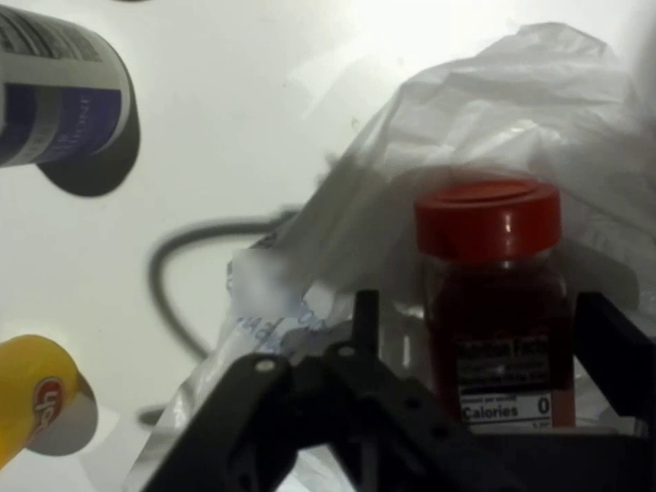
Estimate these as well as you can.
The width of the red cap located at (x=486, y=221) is 0.039 m.
